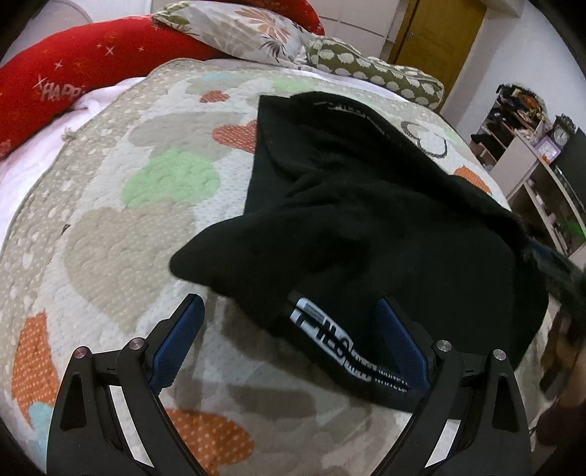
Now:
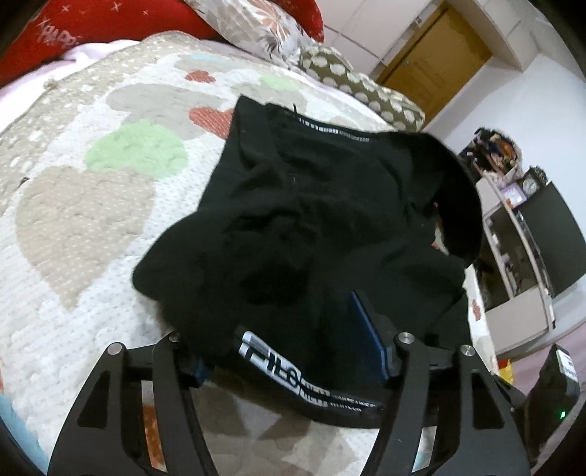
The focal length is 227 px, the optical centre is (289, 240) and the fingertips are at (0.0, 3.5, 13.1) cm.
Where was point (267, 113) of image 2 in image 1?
[289, 117]
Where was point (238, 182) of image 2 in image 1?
[277, 193]
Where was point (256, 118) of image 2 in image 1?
[279, 125]
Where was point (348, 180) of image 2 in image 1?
[382, 165]
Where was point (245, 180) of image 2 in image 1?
[286, 191]
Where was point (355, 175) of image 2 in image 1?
[389, 160]
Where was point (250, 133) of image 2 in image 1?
[278, 142]
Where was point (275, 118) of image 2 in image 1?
[298, 123]
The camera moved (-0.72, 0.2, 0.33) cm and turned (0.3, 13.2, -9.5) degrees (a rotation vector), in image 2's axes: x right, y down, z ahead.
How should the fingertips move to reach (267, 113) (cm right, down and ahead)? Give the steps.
In image 1: (289, 117)
Lens distortion: too large to triangulate
Depth by eye ≈ 24.0 cm
Right of the camera ≈ -2.7 cm
Down from the camera ≈ -15.1 cm
Offset = (right, down, depth) - fingertips = (-2.7, -15.1, 24.0) - (0.0, 3.5, 13.1) = (-2.7, -18.6, 10.9) cm
Would the fingertips close on that exact spot? no
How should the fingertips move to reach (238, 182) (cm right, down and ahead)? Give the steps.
In image 1: (277, 193)
Lens distortion: too large to triangulate
Depth by eye ≈ 16.7 cm
Right of the camera ≈ -3.9 cm
Down from the camera ≈ -4.4 cm
Offset = (right, down, depth) - fingertips = (-3.9, -4.4, 16.7) - (0.0, 3.5, 13.1) = (-3.9, -7.9, 3.6) cm
Would the fingertips close on that exact spot? no
